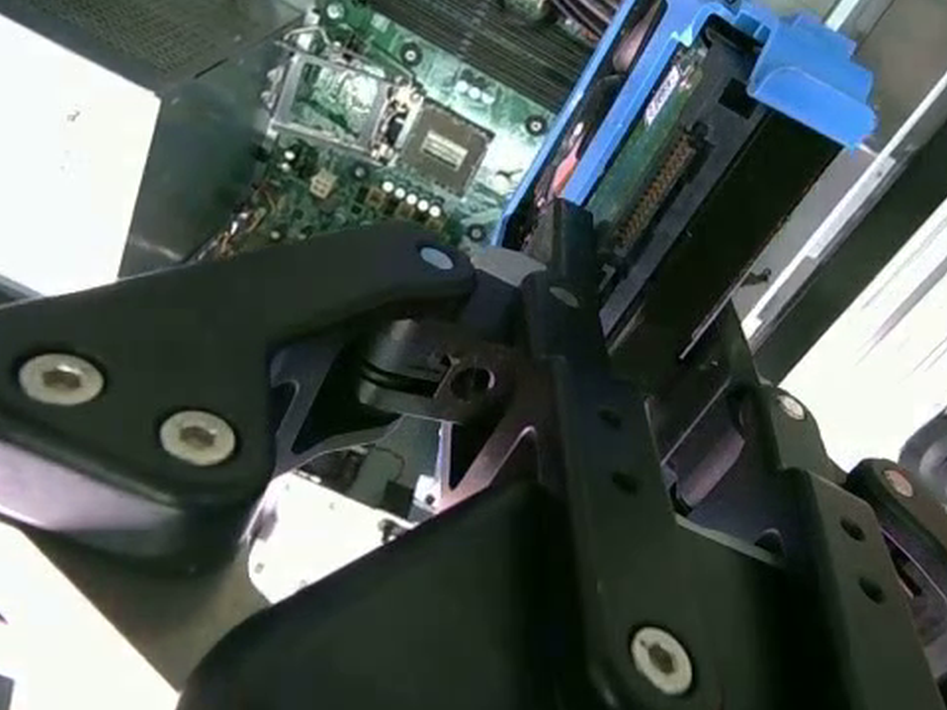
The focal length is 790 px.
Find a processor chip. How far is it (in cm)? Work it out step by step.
Location: (443, 147)
Edge pixels: (409, 130), (479, 167)
Apparent span = sqrt((479 - 409)**2 + (167 - 130)**2) = 79 px
Physical span ~ 4.3 cm
Depth = focal length * physical span / apparent span = 790 * 4.3 / 79 = 43.0 cm
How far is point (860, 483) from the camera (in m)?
0.118
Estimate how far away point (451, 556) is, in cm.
7.3
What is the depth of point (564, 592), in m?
0.070
